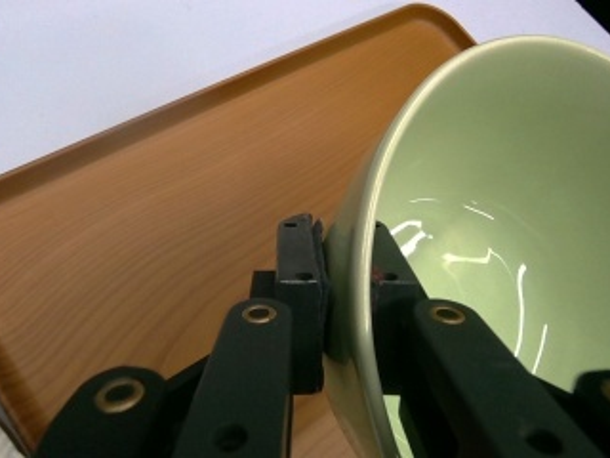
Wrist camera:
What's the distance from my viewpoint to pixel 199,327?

7.8 in

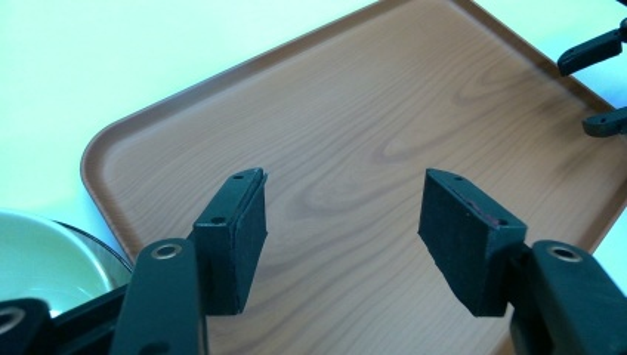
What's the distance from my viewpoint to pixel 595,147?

10.9 in

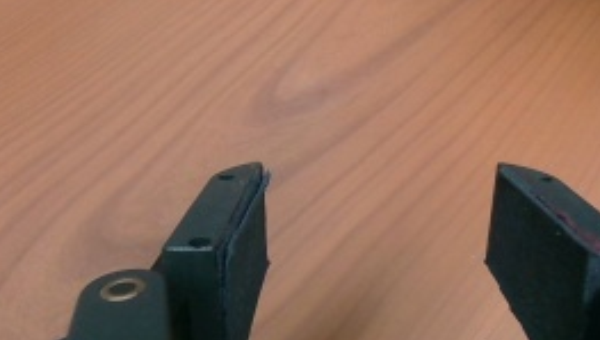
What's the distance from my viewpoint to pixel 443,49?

7.4 in

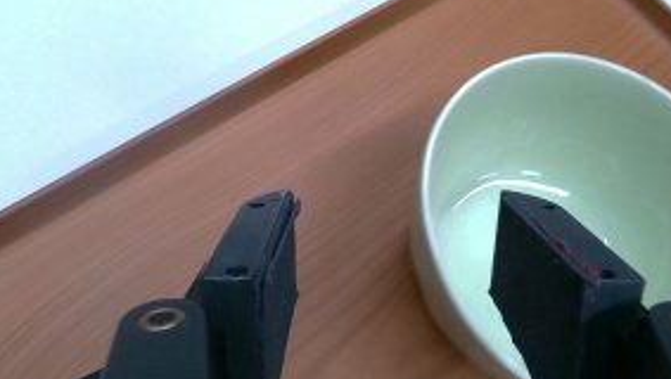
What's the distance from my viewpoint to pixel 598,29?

11.1 in

